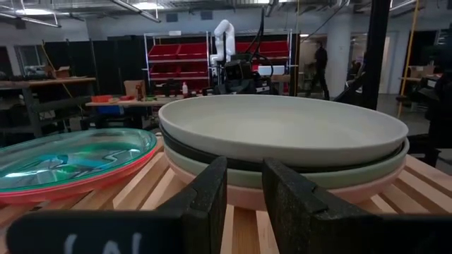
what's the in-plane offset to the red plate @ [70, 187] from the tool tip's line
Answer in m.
left: 0.126 meters, down: 0.041 meters

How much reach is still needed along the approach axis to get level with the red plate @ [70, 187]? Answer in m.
0.045 meters

